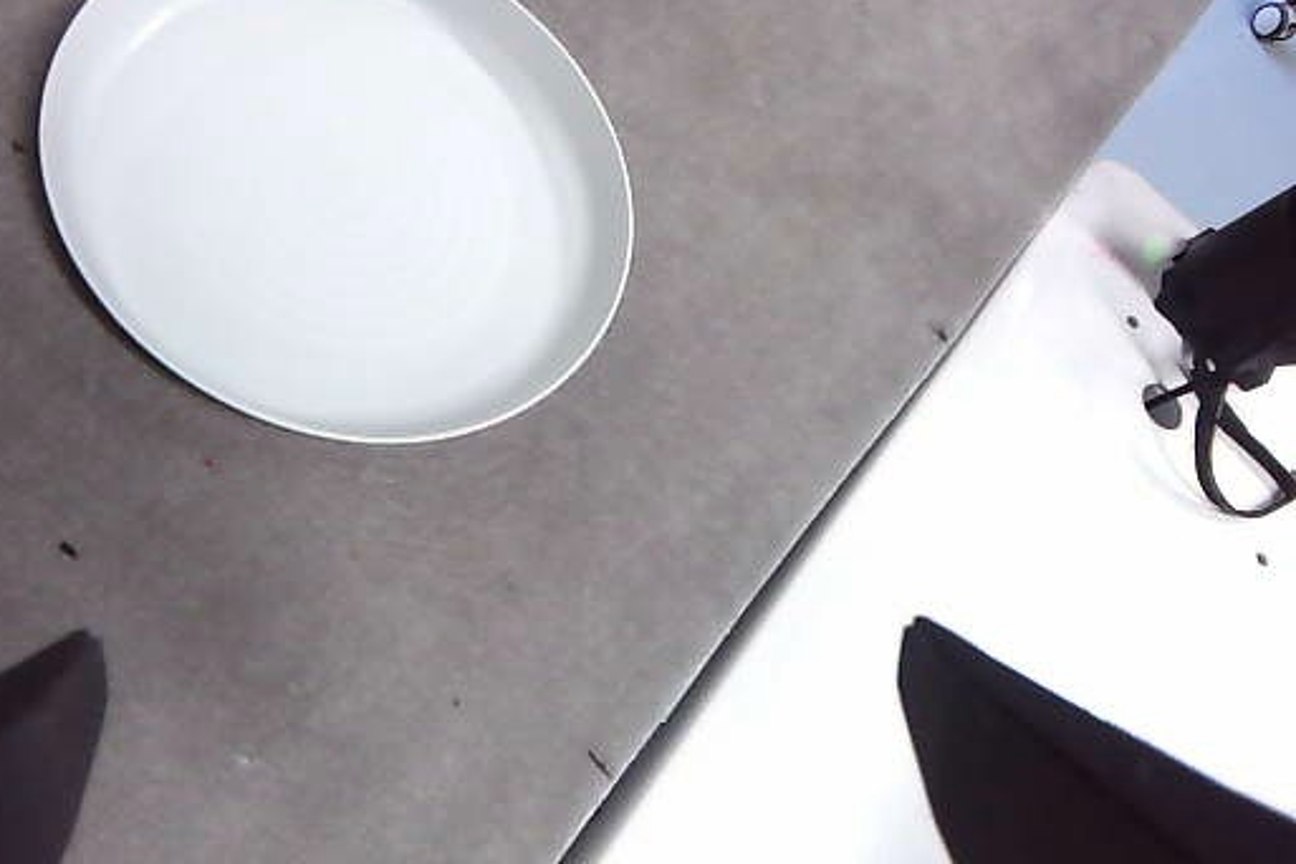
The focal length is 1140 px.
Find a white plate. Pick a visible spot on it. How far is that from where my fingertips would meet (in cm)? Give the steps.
Where the fingertips would meet: pixel (515, 655), depth ≈ 12.3 cm
White plate: pixel (332, 175), depth ≈ 36.9 cm
Ahead = object depth - fingertip depth = 36.9 - 12.3 = 24.6 cm
Right of the fingertips ≈ -5.7 cm
Down from the fingertips ≈ -9.6 cm
Straight-line distance = √(ahead² + right² + down²) = √(24.6² + (-5.7)² + (-9.6)²) = 27.0 cm
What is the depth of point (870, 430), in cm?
41.3
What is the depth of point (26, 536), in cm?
30.0
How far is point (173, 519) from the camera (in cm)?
31.5
